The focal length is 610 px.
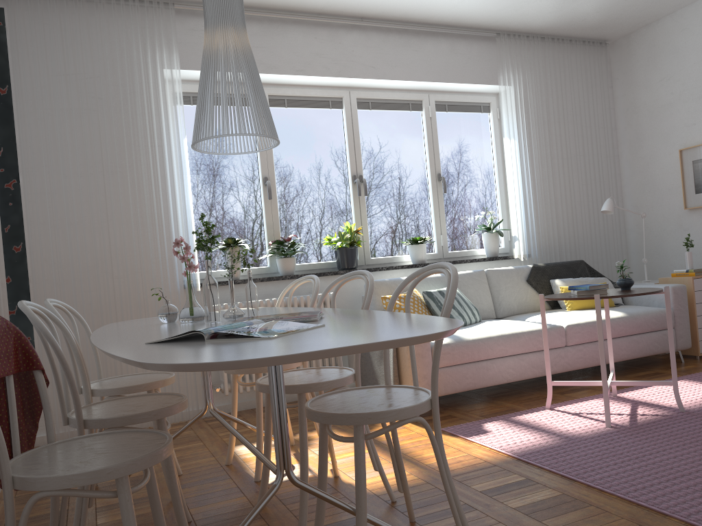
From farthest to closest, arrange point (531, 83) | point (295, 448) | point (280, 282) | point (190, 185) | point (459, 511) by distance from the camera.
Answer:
point (531, 83), point (280, 282), point (190, 185), point (295, 448), point (459, 511)

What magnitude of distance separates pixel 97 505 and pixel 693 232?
5031 mm

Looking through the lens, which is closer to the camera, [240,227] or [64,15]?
[64,15]

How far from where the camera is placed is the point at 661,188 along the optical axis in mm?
5524

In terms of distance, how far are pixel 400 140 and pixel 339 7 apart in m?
1.21

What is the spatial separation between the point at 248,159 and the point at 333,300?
2380 mm

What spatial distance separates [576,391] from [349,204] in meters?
2.27

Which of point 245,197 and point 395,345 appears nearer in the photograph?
point 395,345

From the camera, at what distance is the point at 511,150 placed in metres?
5.30

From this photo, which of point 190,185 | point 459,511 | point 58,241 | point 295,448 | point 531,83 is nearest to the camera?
point 459,511

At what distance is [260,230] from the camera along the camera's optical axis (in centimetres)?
473

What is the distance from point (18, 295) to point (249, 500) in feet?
7.44

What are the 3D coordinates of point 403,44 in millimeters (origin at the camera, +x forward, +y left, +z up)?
(5001, -431, 1889)

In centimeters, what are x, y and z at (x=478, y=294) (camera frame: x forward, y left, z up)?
(473, -99, -16)

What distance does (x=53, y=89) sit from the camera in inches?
153

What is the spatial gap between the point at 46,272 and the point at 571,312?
365 cm

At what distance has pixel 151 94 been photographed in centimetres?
413

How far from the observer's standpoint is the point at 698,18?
16.6ft

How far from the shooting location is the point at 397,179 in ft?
17.2

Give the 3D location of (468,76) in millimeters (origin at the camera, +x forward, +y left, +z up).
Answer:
(5247, -1015, 1704)

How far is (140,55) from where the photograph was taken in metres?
4.10

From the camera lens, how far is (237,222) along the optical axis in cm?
466

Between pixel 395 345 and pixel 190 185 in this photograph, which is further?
pixel 190 185
